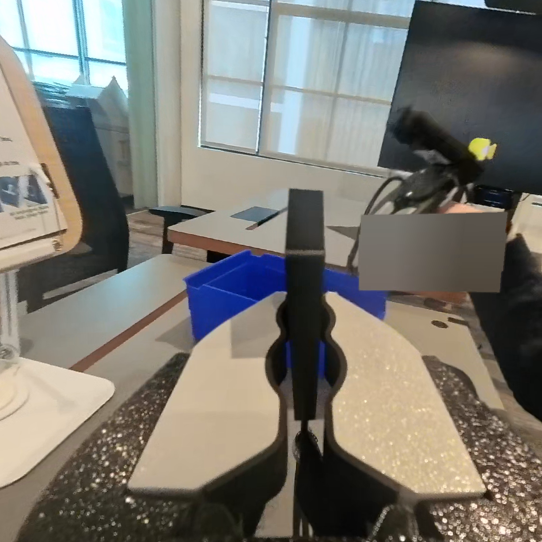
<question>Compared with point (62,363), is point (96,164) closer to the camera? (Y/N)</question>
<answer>N</answer>
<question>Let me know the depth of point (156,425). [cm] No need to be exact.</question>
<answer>Roughly 7cm</answer>
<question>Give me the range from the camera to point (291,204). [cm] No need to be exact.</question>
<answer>Roughly 11cm</answer>
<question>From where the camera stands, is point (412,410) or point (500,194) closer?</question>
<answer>Point (412,410)</answer>
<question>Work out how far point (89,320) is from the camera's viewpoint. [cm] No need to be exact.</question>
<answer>Roughly 61cm</answer>
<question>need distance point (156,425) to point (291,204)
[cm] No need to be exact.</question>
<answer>Roughly 7cm</answer>
